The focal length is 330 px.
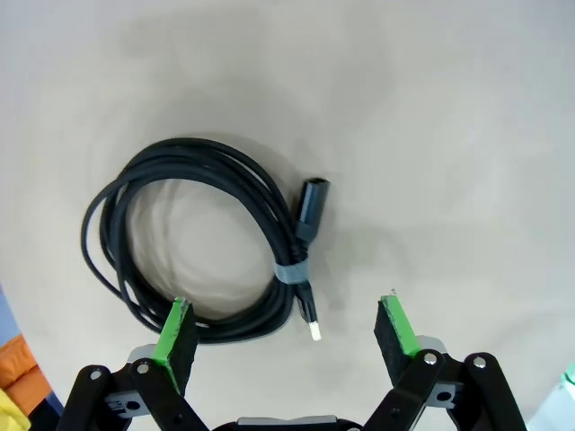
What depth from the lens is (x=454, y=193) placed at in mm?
160

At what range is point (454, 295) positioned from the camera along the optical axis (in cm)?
18.3

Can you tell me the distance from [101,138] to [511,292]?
0.928 ft

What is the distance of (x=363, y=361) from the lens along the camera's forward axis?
21.2 centimetres

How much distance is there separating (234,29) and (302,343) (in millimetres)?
197

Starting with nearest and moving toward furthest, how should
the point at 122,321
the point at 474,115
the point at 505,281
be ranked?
1. the point at 474,115
2. the point at 505,281
3. the point at 122,321

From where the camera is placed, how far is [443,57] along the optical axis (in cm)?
13.5

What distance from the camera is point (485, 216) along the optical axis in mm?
162

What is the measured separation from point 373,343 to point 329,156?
128 mm

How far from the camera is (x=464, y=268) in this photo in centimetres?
17.6

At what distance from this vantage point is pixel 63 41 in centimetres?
15.5

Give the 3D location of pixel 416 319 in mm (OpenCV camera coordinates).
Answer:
(83, 63, 193)

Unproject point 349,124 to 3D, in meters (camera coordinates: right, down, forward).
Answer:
(0.031, -0.049, 0.156)

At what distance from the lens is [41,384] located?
1019 mm

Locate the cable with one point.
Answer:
(289,271)

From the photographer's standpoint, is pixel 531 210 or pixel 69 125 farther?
pixel 69 125

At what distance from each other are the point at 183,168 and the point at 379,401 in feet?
0.736

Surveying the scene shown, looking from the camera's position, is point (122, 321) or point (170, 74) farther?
point (122, 321)
